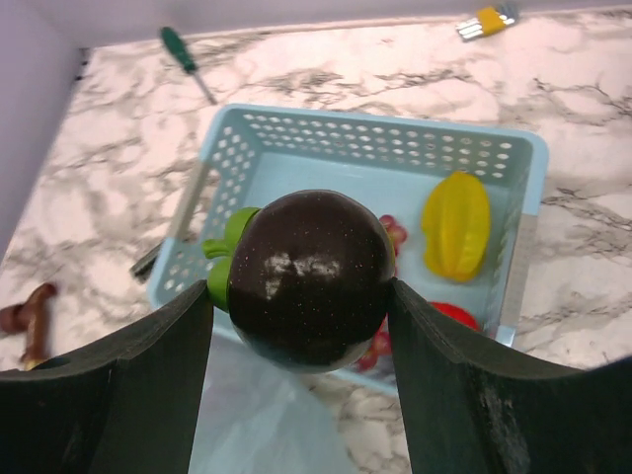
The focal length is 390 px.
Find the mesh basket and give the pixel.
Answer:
(386,147)

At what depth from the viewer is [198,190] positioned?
0.37 meters

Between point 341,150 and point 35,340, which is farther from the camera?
point 35,340

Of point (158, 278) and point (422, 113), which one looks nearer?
point (158, 278)

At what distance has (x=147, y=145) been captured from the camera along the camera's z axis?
0.52 m

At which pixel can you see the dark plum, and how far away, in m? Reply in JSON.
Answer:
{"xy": [309, 262], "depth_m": 0.126}

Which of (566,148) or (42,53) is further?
(42,53)

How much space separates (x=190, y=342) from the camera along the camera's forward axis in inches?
4.34

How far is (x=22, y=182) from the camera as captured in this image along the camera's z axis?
1.963 feet

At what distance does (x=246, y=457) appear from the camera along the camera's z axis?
255 millimetres

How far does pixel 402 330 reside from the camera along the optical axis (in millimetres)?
118

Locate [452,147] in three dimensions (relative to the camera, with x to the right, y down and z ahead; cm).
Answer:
(11.4, -7.8, 32.7)

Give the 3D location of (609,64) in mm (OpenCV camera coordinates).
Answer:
(279, -167, 368)

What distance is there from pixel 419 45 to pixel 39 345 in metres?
0.56

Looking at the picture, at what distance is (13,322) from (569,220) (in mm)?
608

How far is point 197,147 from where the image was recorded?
1.613 ft

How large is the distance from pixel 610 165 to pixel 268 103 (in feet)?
1.20

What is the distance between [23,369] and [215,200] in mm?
318

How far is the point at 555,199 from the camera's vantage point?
0.35 metres
